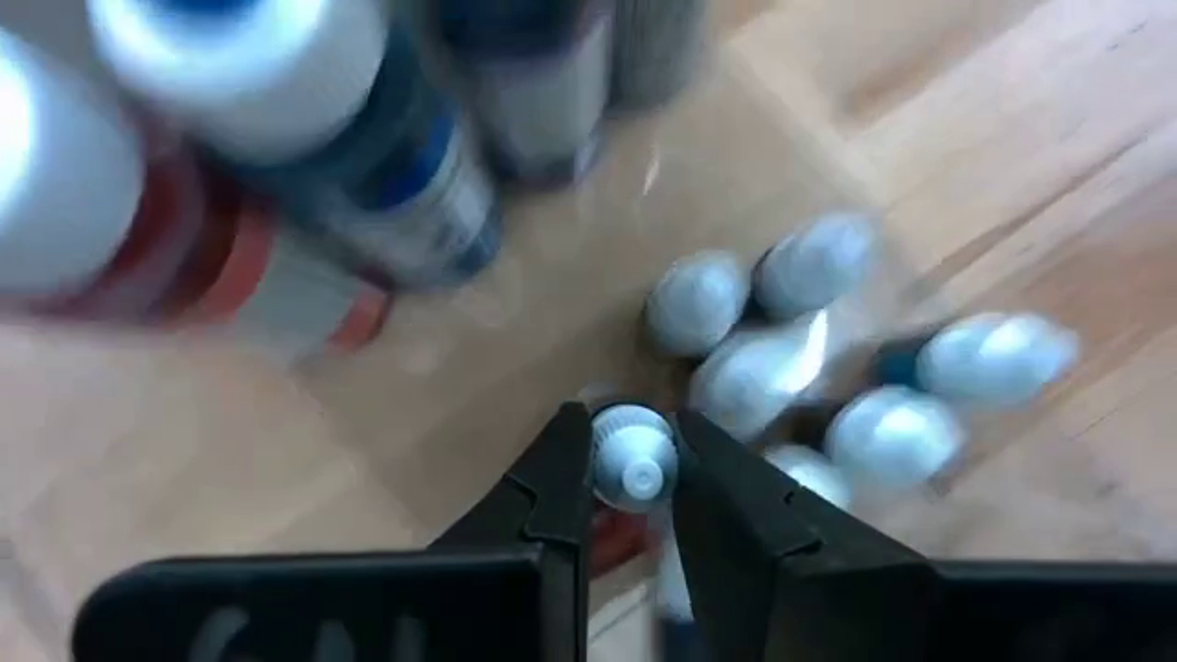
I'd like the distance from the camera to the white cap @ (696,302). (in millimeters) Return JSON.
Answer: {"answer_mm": 118}
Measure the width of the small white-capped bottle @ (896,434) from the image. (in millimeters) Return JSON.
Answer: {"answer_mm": 22}
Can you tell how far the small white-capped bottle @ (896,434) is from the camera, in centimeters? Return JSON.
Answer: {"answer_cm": 11.2}
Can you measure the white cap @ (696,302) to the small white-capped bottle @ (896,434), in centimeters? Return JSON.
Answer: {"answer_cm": 4.5}
